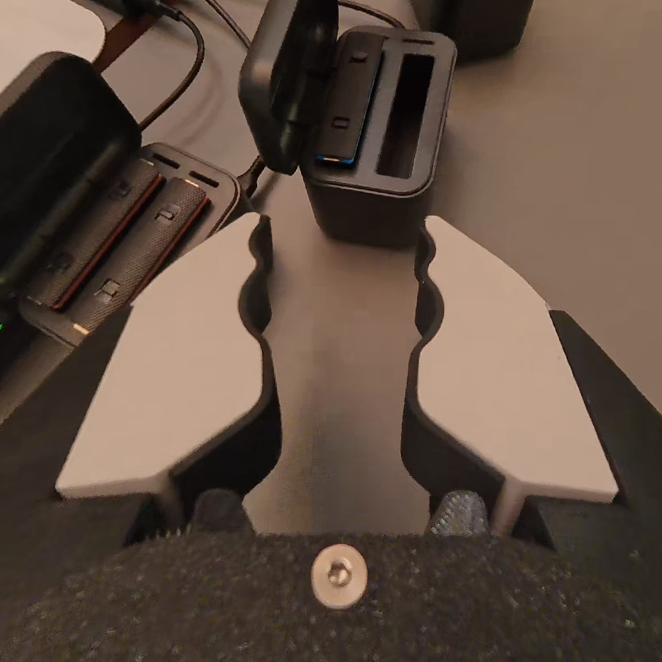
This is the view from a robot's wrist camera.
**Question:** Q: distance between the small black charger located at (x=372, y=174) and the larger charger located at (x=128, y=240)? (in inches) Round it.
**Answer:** Roughly 3 in.

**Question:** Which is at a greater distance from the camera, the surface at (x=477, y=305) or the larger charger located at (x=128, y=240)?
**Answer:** Farther: the larger charger located at (x=128, y=240)

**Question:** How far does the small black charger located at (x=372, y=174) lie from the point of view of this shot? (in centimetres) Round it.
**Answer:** 15 cm or so.

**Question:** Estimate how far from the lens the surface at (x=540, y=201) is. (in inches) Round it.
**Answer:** About 8 in from the camera.

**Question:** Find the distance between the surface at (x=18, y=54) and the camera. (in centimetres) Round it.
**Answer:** Roughly 24 cm from the viewpoint.

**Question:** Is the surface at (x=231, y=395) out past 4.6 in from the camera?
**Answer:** no

